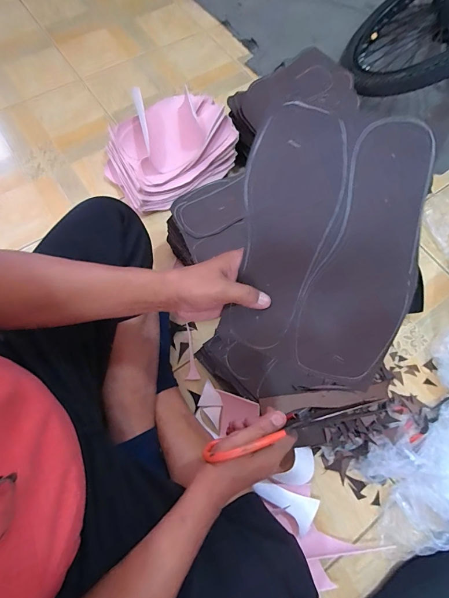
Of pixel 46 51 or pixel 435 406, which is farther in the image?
pixel 46 51

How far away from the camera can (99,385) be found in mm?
489

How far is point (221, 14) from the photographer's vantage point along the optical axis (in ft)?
3.27

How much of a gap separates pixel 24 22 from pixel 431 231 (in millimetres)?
1229

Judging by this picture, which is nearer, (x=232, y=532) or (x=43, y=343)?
(x=232, y=532)

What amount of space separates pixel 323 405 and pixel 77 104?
0.91 meters

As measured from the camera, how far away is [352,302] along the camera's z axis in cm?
34.8

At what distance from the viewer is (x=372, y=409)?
0.59 meters

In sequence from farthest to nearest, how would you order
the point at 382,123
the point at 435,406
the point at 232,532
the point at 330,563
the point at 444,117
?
1. the point at 444,117
2. the point at 435,406
3. the point at 330,563
4. the point at 232,532
5. the point at 382,123

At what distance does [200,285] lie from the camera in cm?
34.8

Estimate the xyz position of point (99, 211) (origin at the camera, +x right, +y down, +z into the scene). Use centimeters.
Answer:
(-18.8, -13.1, 49.5)

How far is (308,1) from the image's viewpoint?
0.98m

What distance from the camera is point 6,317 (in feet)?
1.13

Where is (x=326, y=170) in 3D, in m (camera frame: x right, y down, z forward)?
(0.103, -0.130, 0.333)

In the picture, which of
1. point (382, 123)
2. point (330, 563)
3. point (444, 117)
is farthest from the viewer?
point (444, 117)

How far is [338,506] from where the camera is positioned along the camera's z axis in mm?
551

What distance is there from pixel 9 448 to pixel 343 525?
52.4cm

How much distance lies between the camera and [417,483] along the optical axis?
1.694ft

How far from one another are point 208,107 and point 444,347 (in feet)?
2.38

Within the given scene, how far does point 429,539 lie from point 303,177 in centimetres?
59.2

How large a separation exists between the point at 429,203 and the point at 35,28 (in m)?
1.12

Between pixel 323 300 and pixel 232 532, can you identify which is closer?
pixel 323 300

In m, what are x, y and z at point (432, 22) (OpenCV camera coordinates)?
(0.499, -0.664, 0.788)
